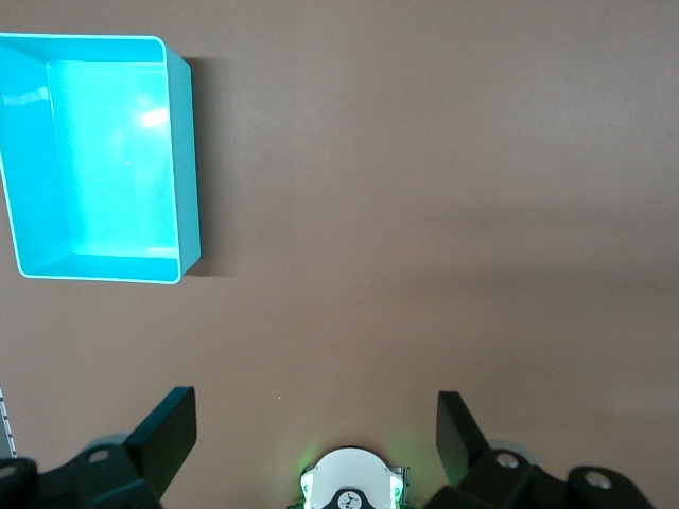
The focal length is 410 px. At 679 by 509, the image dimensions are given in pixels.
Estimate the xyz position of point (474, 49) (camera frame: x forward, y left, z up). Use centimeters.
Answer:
(58.3, -18.8, 30.0)

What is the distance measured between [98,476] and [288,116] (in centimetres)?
58.4

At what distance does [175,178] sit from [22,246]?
247 mm

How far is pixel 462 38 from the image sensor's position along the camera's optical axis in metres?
0.580

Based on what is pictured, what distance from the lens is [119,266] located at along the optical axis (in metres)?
0.631

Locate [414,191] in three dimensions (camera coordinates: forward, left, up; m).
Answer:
(0.635, -0.110, 0.104)

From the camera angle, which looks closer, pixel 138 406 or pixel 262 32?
pixel 262 32

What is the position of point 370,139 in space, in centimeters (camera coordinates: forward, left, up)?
(61.9, -4.2, 18.0)

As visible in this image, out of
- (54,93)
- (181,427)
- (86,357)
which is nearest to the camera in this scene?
(181,427)

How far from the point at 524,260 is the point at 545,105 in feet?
0.767

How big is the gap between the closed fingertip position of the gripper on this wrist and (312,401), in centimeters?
59.9

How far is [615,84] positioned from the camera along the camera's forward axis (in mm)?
586

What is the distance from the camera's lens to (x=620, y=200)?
2.050ft

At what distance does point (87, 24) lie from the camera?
596 mm

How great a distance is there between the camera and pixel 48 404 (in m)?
0.757

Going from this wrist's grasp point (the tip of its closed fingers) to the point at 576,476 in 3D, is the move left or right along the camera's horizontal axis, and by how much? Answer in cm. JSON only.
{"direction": "right", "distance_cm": 6.7}

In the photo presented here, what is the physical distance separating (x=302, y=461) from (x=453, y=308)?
0.402 metres

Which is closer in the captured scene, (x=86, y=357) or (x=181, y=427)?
(x=181, y=427)

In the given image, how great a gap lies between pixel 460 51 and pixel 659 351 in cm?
58.5

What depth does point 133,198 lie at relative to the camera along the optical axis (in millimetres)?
656

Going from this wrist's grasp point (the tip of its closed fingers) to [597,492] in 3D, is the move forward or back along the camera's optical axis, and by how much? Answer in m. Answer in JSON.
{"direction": "back", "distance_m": 0.072}

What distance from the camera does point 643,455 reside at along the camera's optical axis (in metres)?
0.729

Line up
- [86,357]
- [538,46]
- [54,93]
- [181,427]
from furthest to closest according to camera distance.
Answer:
1. [86,357]
2. [54,93]
3. [538,46]
4. [181,427]

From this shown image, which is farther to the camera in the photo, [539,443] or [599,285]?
[539,443]

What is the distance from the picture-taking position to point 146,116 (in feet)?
2.050

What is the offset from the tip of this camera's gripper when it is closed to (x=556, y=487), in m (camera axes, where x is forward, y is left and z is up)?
(-0.061, -0.064, 0.004)

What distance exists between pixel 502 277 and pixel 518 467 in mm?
599
